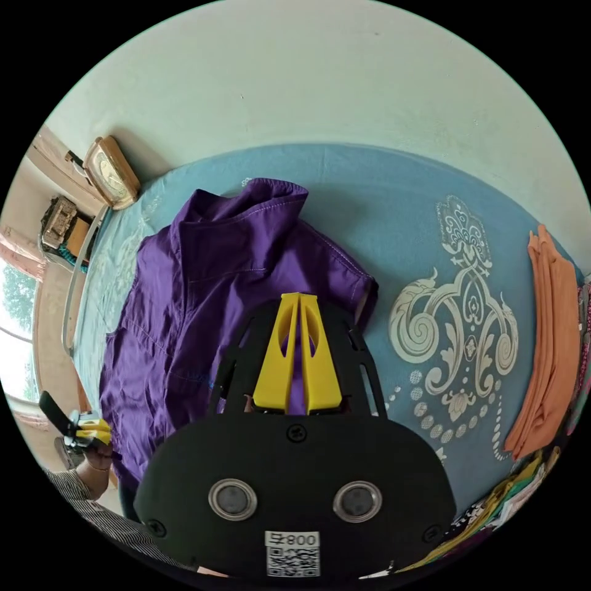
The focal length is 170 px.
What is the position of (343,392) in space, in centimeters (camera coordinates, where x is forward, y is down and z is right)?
(6.2, 3.7, 1.8)

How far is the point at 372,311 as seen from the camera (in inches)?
6.92

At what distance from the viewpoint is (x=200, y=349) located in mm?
193

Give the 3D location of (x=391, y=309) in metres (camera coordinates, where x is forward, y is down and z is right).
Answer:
(0.172, 0.010, 0.101)

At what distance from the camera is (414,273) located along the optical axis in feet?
0.57

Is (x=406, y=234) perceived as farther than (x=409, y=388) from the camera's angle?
Yes

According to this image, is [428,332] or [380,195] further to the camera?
[380,195]

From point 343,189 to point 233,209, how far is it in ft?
0.51

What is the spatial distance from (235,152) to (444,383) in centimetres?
55.3

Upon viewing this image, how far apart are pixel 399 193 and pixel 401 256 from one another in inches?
4.11

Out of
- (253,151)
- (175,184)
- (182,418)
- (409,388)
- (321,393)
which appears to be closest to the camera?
(321,393)

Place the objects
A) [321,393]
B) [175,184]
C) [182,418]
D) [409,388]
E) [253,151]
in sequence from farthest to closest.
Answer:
[175,184]
[253,151]
[182,418]
[409,388]
[321,393]

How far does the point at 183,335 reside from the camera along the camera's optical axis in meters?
0.19

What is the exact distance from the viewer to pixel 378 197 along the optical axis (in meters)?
0.20

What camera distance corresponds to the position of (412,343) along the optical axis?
159 millimetres

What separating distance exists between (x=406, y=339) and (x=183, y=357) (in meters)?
0.27

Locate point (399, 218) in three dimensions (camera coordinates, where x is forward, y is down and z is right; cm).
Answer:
(18.8, -10.7, 13.2)

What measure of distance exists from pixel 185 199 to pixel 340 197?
0.33 metres

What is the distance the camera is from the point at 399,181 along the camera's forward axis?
198 mm

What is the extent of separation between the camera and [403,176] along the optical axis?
199mm

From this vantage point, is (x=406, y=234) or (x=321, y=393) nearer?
(x=321, y=393)

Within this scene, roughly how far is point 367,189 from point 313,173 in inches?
3.55

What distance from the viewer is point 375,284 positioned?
176mm
